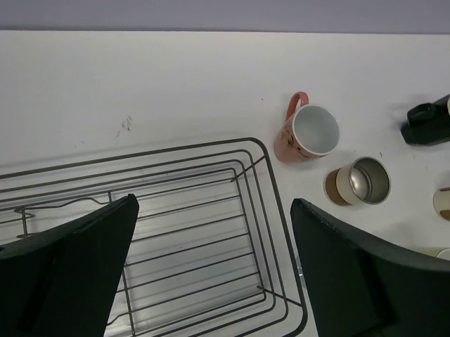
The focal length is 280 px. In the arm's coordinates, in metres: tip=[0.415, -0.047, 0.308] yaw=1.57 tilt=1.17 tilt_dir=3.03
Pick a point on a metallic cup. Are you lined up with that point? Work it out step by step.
Metallic cup: at (361, 182)
Where the gripper would land, going straight down: (174, 231)
Gap right in the picture: about 0.319 m
Gap up in the picture: about 0.089 m
Picture right, in the arm's axes = (cos(yaw), sin(yaw)) = (cos(1.57), sin(1.57)) = (0.001, 1.000)
Picture up, in the arm's axes = (-sin(yaw), cos(yaw)) = (-1.000, 0.001)
Move = gap right * picture right + gap up * picture up = 0.319 * (0.001, 1.000) + 0.089 * (-1.000, 0.001) = (-0.089, 0.319) m
Goal = tip + move = (0.415, -0.047) + (-0.089, 0.319) = (0.326, 0.272) m
Length of the move = sqrt((-0.089)^2 + 0.319^2) = 0.331 m
Lined up (within 0.02 m)? 0.331 >= 0.02, so no
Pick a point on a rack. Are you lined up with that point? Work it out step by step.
Rack: at (209, 269)
Where the gripper would land, going straight down: (174, 231)
Gap right in the picture: about 0.058 m
Gap up in the picture: about -0.057 m
Picture right, in the arm's axes = (cos(yaw), sin(yaw)) = (cos(1.57), sin(1.57)) = (0.001, 1.000)
Picture up, in the arm's axes = (-sin(yaw), cos(yaw)) = (-1.000, 0.001)
Move = gap right * picture right + gap up * picture up = 0.058 * (0.001, 1.000) + (-0.057) * (-1.000, 0.001) = (0.057, 0.058) m
Goal = tip + move = (0.415, -0.047) + (0.057, 0.058) = (0.472, 0.011) m
Length of the move = sqrt(0.057^2 + 0.058^2) = 0.081 m
Lined up (within 0.02 m)? 0.081 >= 0.02, so no
